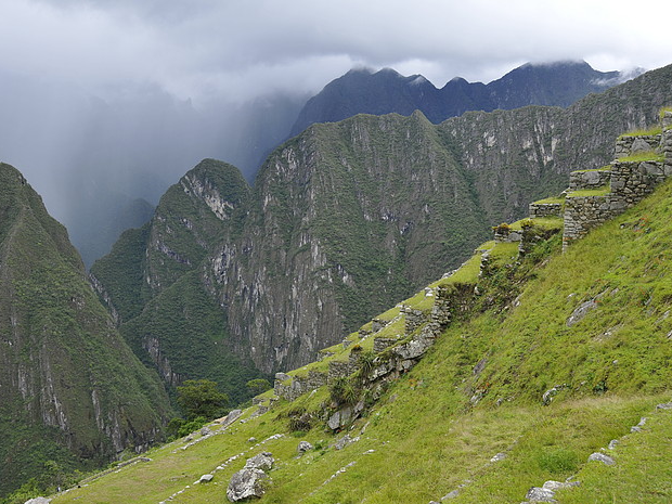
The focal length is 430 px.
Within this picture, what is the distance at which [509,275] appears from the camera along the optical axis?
14272 mm

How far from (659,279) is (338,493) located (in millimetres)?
8075

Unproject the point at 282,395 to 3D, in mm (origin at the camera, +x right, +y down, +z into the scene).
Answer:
(-3736, 9894, 29433)

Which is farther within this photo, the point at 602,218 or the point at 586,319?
the point at 602,218

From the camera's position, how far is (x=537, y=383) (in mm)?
8997

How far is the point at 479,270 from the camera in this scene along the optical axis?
16.6 meters

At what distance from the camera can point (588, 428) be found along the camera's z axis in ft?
21.9

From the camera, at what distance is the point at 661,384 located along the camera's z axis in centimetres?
671

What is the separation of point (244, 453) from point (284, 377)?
12263 mm

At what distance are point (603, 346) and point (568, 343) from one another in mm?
938

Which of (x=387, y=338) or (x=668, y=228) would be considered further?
(x=387, y=338)

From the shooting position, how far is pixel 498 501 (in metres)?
5.94

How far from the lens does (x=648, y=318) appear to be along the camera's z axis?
25.7 ft

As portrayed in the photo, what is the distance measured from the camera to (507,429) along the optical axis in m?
8.05

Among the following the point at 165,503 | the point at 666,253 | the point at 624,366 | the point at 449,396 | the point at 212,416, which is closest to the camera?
the point at 624,366

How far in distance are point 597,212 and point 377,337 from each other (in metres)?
10.0

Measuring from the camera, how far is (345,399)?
655 inches

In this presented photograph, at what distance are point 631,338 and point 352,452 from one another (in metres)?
7.89

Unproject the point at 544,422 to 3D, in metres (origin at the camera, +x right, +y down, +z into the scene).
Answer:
(3.60, 2.95, 7.54)

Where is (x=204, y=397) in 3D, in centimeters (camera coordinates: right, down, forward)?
(-1938, 2133, 6212)

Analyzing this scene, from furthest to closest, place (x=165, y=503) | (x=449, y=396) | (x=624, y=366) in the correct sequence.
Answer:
(x=165, y=503) > (x=449, y=396) > (x=624, y=366)

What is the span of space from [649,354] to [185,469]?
2188cm
